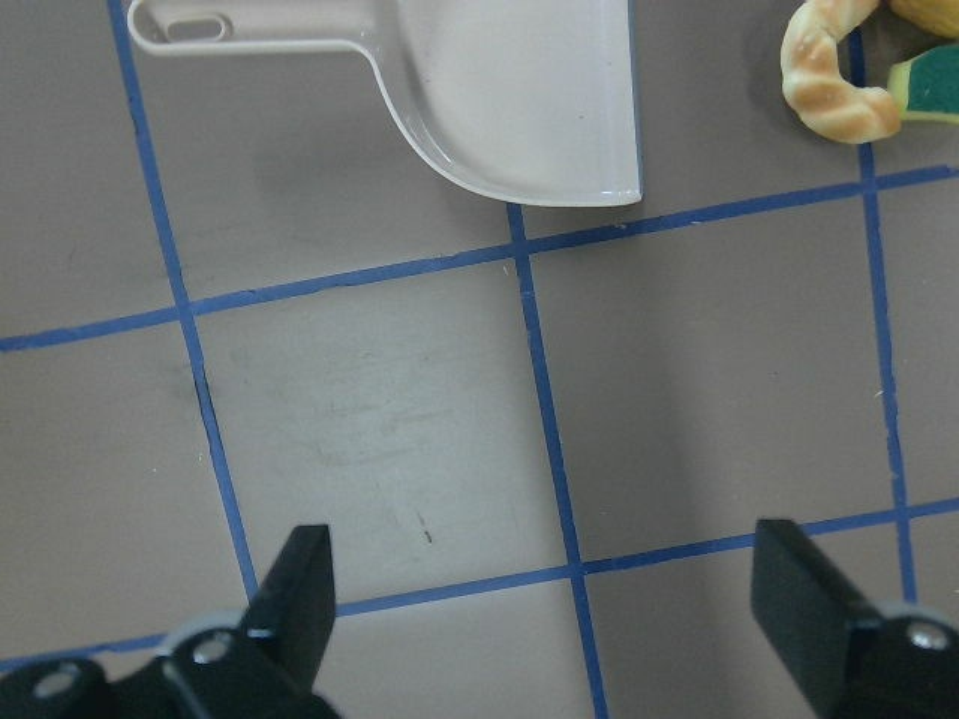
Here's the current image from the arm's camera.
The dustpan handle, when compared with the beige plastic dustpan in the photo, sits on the left.
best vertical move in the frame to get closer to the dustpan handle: up
